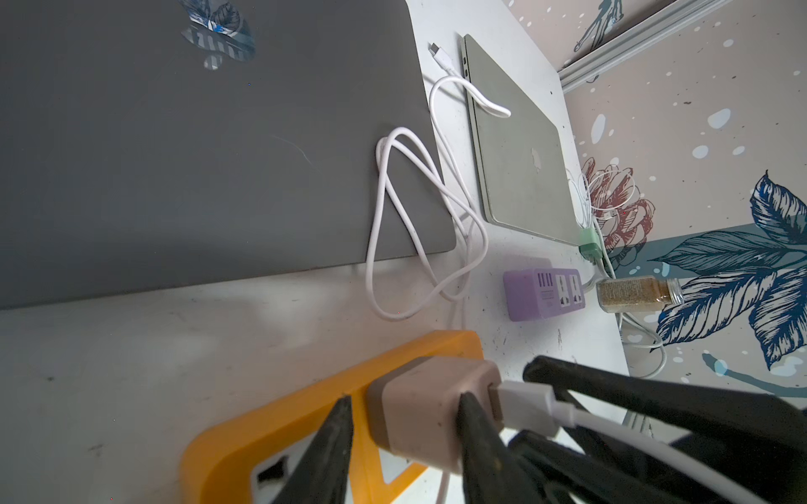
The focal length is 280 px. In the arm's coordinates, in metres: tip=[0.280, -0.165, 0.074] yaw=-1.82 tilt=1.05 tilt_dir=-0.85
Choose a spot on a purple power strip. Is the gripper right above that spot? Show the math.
Purple power strip: pixel (542, 291)
Where the gripper would land: (323, 391)
Offset right in the image ≈ 0.221 m
Offset up in the image ≈ 0.068 m
Image right, in the arm's axes = (cos(yaw), sin(yaw)) = (cos(-1.82), sin(-1.82)) = (-0.247, -0.969)
Image up, in the arm's axes = (-sin(yaw), cos(yaw)) = (0.969, -0.247)
Move = offset right × image right + offset up × image up = 0.221 × (-0.247, -0.969) + 0.068 × (0.969, -0.247) = (0.011, -0.231) m
Goal = tip + move = (0.280, -0.165) + (0.011, -0.231) = (0.291, -0.396) m
Distance to move = √(0.011² + (-0.231)²) = 0.231 m
Lined up (within 0.02 m)? 0.231 ≥ 0.02, so no
